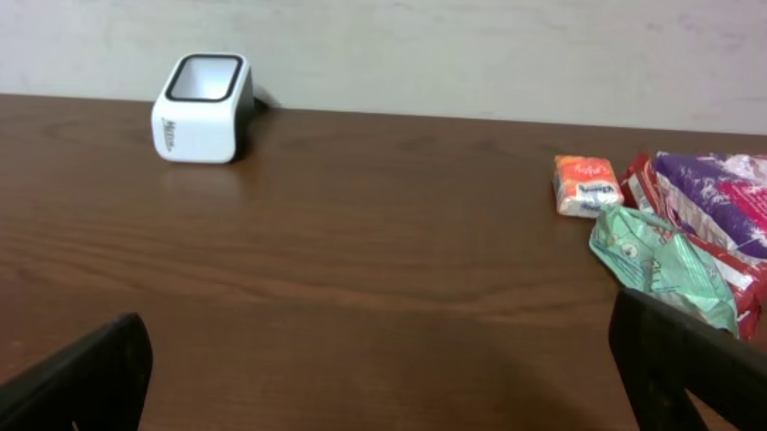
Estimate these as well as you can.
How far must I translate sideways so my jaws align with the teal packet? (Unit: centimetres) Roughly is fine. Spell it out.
twenty-one centimetres to the right
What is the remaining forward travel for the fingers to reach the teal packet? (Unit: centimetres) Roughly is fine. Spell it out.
twenty centimetres
